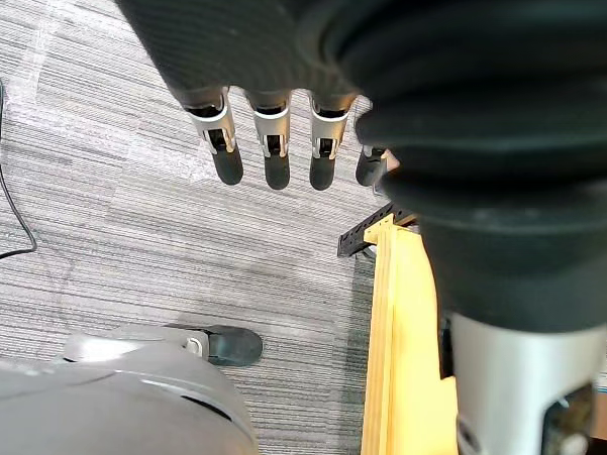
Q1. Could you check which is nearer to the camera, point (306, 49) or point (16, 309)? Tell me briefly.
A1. Measured from the camera, the closer of point (306, 49) and point (16, 309) is point (306, 49).

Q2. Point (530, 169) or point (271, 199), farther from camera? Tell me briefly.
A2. Checking point (530, 169) against point (271, 199), the farther from the camera turns out to be point (271, 199).

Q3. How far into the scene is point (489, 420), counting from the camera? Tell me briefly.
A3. Point (489, 420) has a depth from the camera of 0.049 m.

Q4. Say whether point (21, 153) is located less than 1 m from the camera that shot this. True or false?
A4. true

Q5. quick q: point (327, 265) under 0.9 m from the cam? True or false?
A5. true

